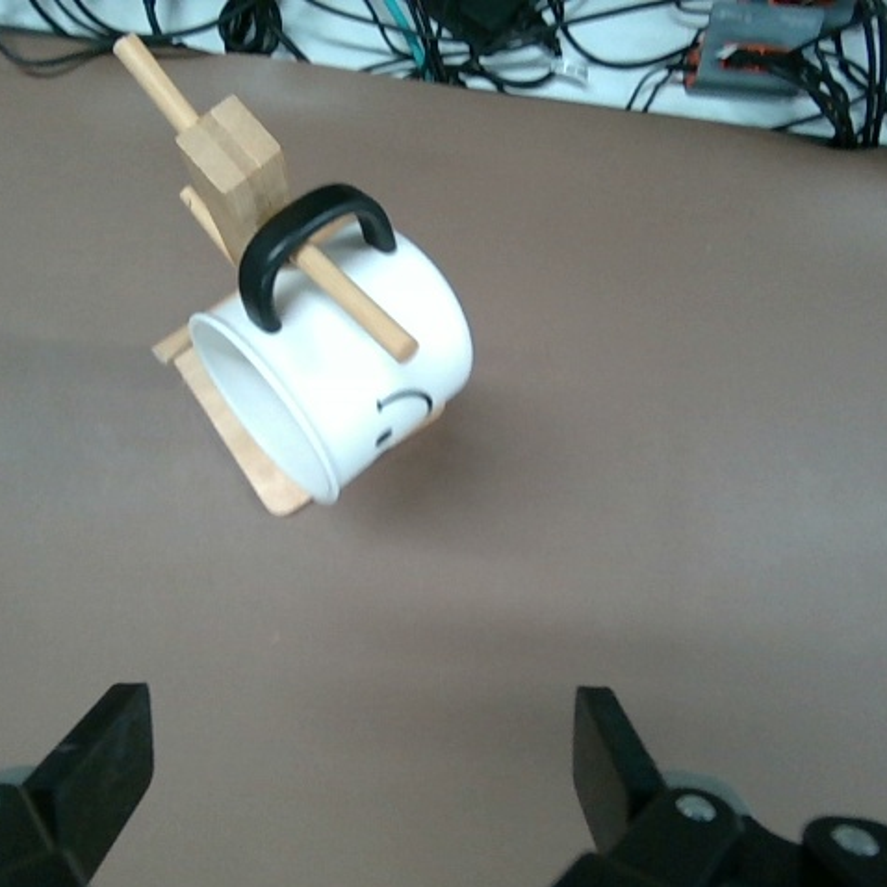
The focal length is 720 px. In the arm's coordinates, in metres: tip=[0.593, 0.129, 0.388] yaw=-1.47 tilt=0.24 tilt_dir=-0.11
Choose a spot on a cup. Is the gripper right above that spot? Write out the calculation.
Cup: pixel (347, 383)
Spot straight below the gripper: (372, 610)
Offset right in the image ≈ -0.007 m
Offset up in the image ≈ 0.103 m
Image right, in the arm's axes = (cos(yaw), sin(yaw)) = (cos(-1.47), sin(-1.47)) = (0.101, -0.995)
Image up, in the arm's axes = (-sin(yaw), cos(yaw)) = (0.995, 0.101)
Move = offset right × image right + offset up × image up = -0.007 × (0.101, -0.995) + 0.103 × (0.995, 0.101) = (0.102, 0.017) m
Goal = tip + move = (0.593, 0.129) + (0.102, 0.017) = (0.695, 0.146) m
Length of the move = √(0.102² + 0.017²) = 0.103 m
Lined up (within 0.02 m)? 0.103 ≥ 0.02, so no
